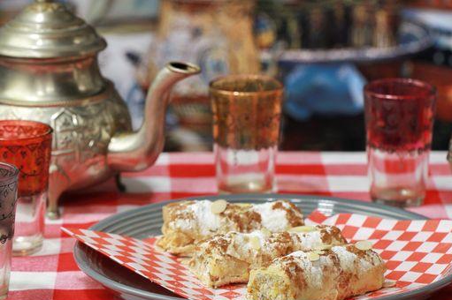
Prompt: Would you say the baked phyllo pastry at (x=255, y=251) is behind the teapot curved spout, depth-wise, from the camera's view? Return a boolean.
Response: false

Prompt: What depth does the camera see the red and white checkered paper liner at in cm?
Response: 102.7cm

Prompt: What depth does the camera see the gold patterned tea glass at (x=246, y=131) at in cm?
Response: 116.4cm

